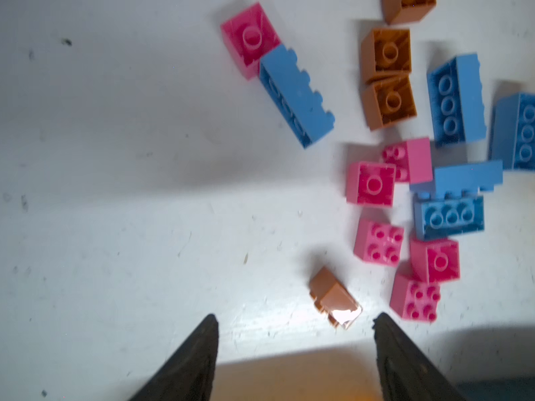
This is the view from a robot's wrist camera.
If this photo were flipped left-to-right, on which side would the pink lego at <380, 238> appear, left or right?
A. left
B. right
A

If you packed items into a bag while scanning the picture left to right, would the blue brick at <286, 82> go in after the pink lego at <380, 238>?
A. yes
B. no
B

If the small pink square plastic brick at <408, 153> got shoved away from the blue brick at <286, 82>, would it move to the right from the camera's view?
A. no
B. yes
B

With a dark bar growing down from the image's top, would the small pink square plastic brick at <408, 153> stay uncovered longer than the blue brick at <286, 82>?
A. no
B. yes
B

